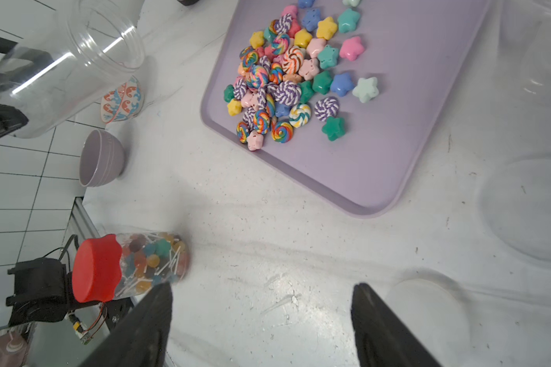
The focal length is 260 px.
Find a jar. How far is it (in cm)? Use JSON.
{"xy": [72, 61], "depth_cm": 17.0}
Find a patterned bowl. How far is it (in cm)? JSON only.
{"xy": [129, 100], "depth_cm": 53.5}
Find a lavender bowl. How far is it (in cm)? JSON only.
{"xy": [103, 154], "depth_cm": 51.8}
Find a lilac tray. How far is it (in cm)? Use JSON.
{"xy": [422, 7], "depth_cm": 24.2}
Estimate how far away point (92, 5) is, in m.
0.17
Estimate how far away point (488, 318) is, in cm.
18.0
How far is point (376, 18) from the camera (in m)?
0.27
